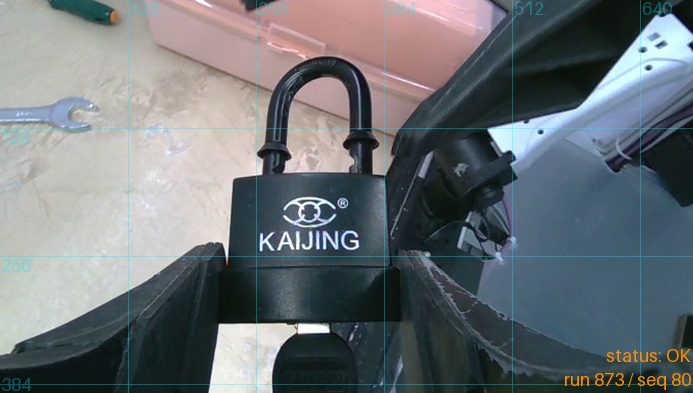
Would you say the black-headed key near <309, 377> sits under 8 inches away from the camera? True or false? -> true
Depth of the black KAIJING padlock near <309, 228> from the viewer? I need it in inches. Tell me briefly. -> Close to 5.4 inches.
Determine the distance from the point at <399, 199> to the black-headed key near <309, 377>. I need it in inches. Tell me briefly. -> Around 17.8 inches, point to point.
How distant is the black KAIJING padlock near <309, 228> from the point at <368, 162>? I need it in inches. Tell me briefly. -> ~1.3 inches
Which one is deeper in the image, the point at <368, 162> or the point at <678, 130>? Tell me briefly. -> The point at <678, 130>.
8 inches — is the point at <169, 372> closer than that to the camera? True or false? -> true
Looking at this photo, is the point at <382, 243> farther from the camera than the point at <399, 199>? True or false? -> false
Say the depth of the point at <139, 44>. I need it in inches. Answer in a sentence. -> That's 23.7 inches.
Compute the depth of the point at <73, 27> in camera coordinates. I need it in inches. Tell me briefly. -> Around 22.9 inches.
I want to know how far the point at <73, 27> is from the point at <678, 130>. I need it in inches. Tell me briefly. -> Estimated: 35.6 inches.
